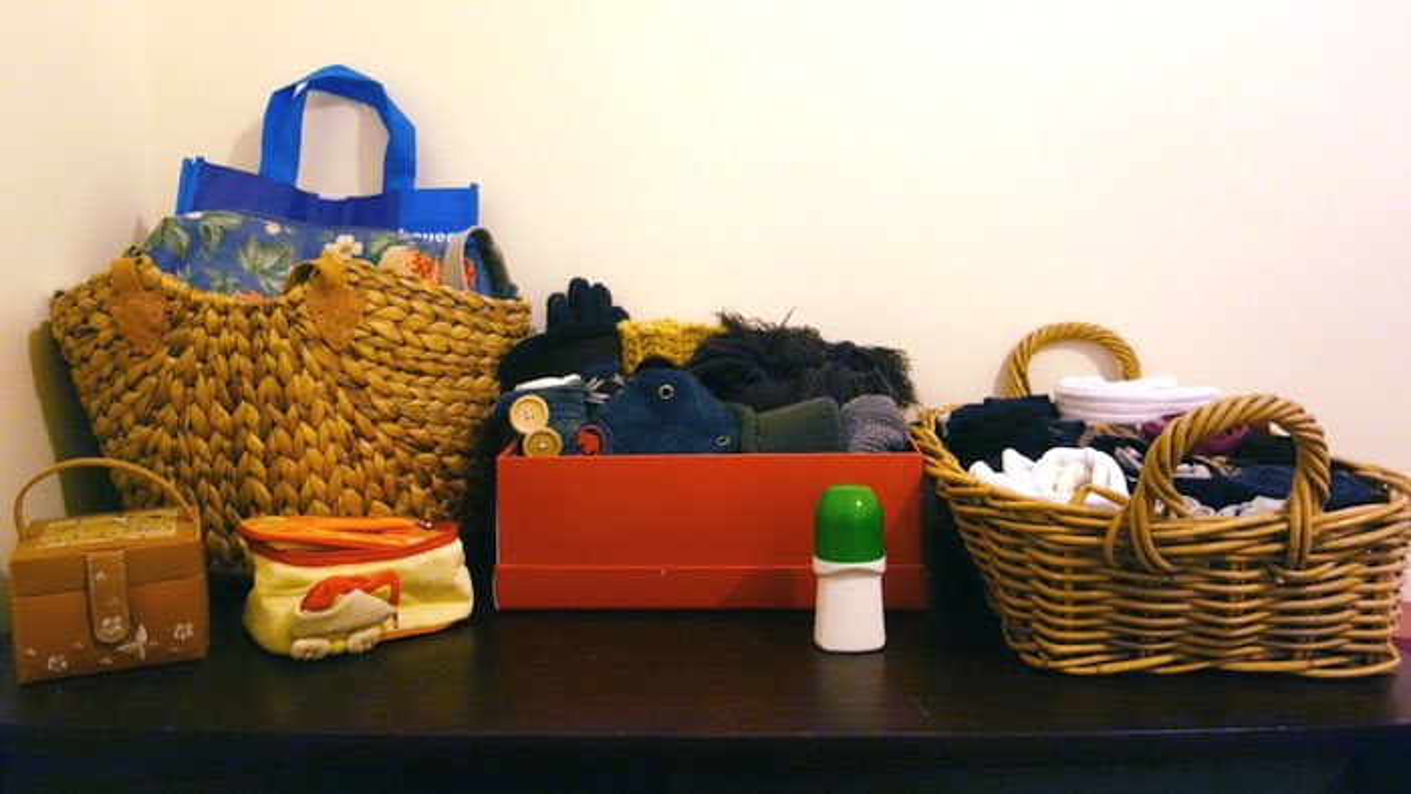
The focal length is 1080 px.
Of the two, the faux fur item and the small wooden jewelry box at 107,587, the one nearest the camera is the small wooden jewelry box.
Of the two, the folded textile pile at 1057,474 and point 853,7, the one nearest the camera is the folded textile pile at 1057,474.
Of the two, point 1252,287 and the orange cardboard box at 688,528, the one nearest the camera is the orange cardboard box at 688,528.
